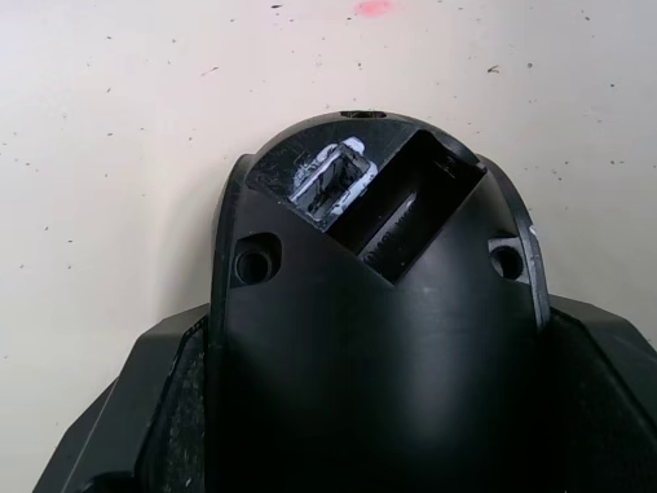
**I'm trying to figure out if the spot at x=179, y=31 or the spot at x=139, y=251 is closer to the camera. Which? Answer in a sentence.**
Comparing the spot at x=179, y=31 with the spot at x=139, y=251, the nearer to the camera is the spot at x=139, y=251.

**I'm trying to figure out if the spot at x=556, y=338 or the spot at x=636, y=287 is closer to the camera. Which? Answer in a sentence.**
Comparing the spot at x=556, y=338 with the spot at x=636, y=287, the nearer to the camera is the spot at x=556, y=338.

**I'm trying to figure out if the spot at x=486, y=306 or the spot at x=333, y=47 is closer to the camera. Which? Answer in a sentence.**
Comparing the spot at x=486, y=306 with the spot at x=333, y=47, the nearer to the camera is the spot at x=486, y=306.

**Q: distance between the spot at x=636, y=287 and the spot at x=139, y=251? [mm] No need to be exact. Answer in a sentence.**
The spot at x=636, y=287 and the spot at x=139, y=251 sit about 111 millimeters from each other.

